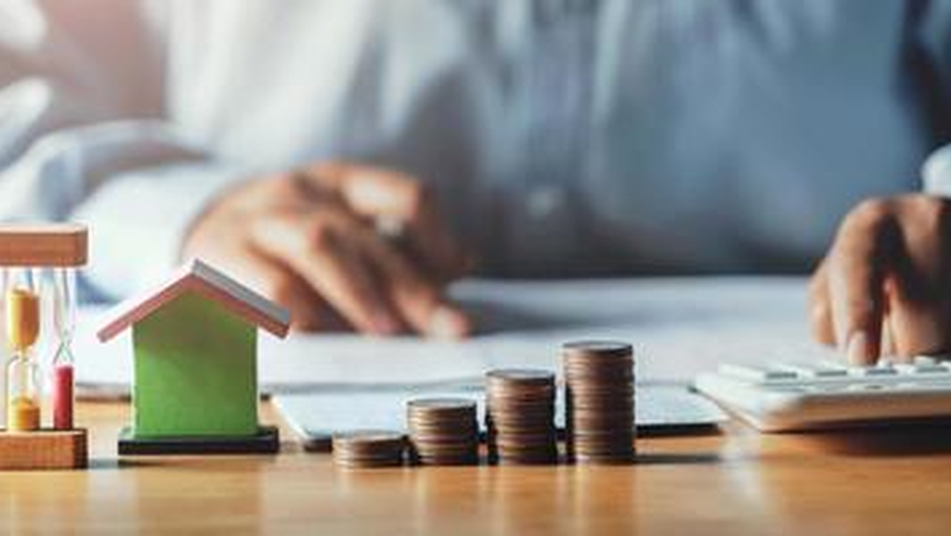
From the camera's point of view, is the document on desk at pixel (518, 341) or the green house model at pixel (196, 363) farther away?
The document on desk
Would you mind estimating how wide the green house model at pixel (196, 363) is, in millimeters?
69 millimeters
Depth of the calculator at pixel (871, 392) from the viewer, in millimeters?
1446 millimeters
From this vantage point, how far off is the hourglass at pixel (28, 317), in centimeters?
141.7 centimeters
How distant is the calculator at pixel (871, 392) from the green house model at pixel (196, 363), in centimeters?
24.6 centimeters
